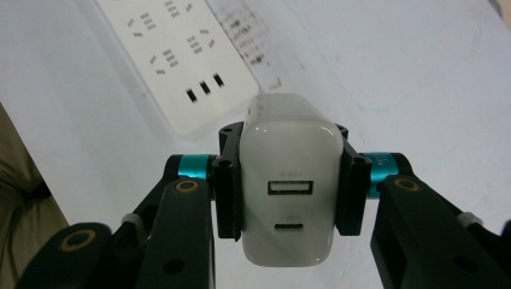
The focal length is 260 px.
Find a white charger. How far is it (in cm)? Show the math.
Pixel: (292, 140)
Edges: (242, 180), (338, 180)
Size in the image = 338 - 242 = 96 px
Physical size: about 3.1 cm
Depth = focal length * physical size / size in the image = 260 * 3.1 / 96 = 8.4 cm
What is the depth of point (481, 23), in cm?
29.2
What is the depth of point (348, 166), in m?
0.083
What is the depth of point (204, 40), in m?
0.241
